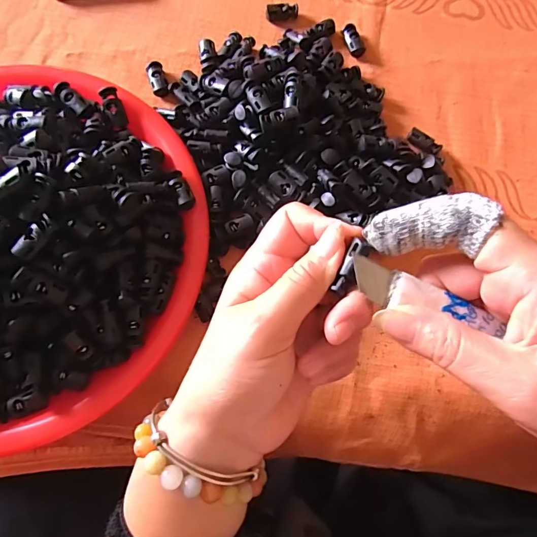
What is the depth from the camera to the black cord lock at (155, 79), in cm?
32.2
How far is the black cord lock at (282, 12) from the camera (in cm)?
34.4
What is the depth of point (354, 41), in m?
0.337
